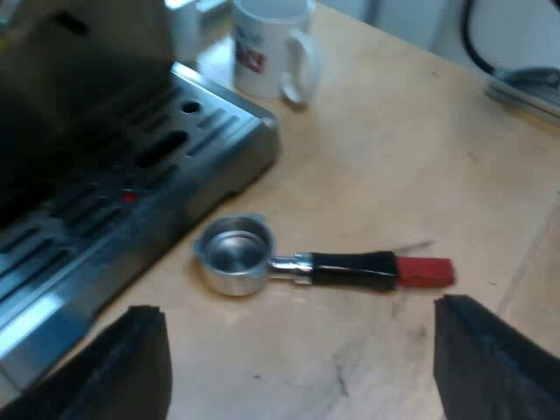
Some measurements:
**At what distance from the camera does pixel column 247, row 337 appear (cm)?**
Somewhere near 40.2 cm.

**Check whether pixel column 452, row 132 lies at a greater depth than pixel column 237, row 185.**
yes

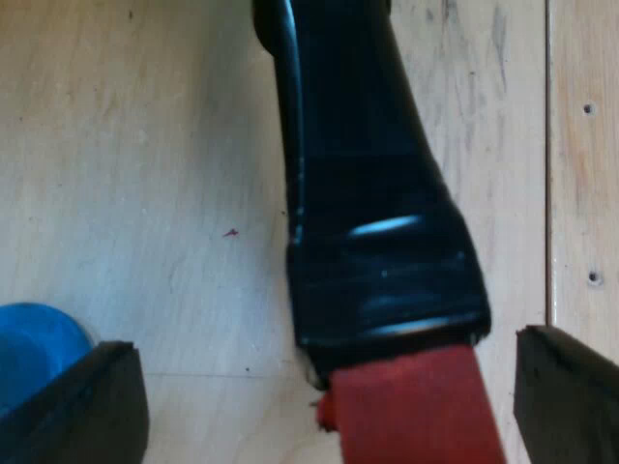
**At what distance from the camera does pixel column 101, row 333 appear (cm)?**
Somewhere near 21.8 cm.

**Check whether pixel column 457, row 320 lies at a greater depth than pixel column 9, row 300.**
no

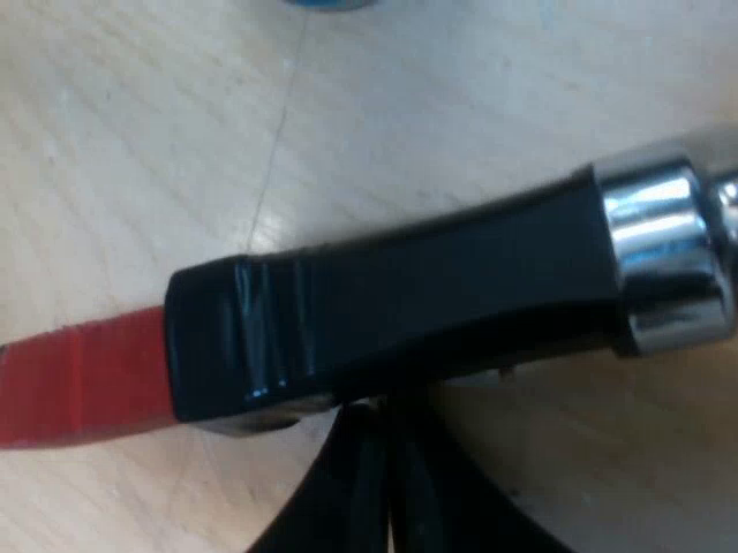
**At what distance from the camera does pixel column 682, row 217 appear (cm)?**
Somewhere near 8.4 cm.

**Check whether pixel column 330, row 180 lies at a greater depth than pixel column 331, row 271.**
yes

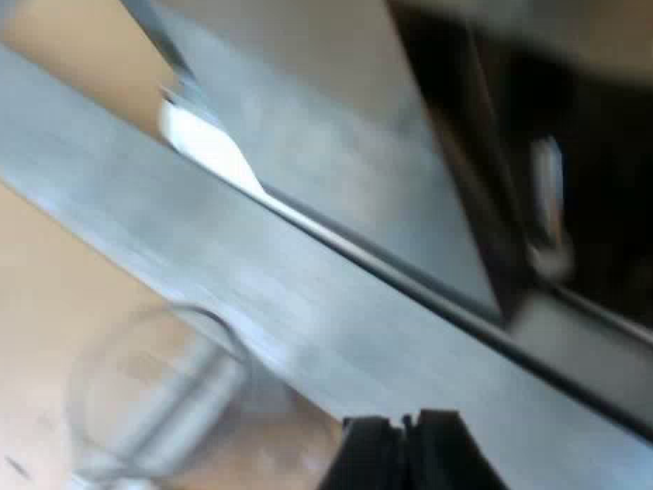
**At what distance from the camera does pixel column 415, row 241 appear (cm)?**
Somewhere near 27.5 cm.

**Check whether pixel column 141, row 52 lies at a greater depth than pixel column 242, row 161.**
yes

